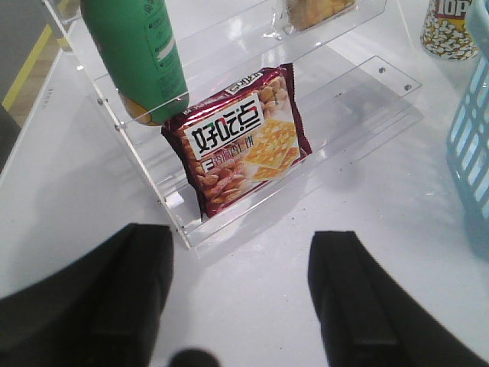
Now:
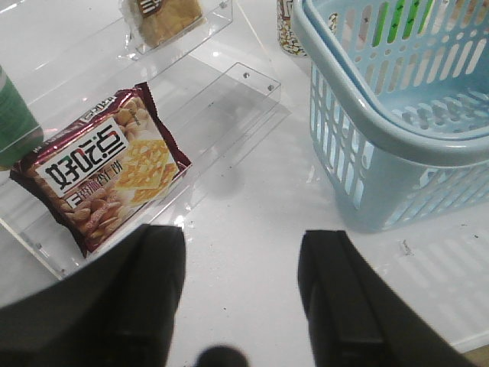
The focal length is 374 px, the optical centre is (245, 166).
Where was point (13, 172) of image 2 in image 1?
[164, 129]
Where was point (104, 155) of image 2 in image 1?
[241, 128]
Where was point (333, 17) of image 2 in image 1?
out of view
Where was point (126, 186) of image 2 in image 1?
[252, 161]
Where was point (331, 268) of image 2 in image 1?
on the gripper
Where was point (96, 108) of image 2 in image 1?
[242, 82]
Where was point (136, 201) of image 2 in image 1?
[257, 177]
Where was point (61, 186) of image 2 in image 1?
[200, 150]
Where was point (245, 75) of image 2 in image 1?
[381, 70]
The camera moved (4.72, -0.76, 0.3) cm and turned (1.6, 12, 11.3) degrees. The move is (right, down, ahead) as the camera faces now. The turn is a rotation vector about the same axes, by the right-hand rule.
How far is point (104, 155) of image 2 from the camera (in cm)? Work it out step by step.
In image 1: (241, 128)
Lens distortion: small
Without the rotation = (241, 128) rotated by (-1.6, -12, -11.3) degrees = (155, 147)
Parallax in x = 155 - 104 = 51 px
Pixels from centre = 155 - 245 = -90 px
Depth = (focal length × move right - pixels from centre × move ahead) / parallax = (374 × 4.72 - (-90) × 0.3) / 51 = (1765.28 - (-27)) / 51 = 1792.28 / 51 = 35.1 cm
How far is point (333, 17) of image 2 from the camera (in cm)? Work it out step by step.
In image 1: out of view, so can't triangulate
Depth by eye ≈ 38.6 cm
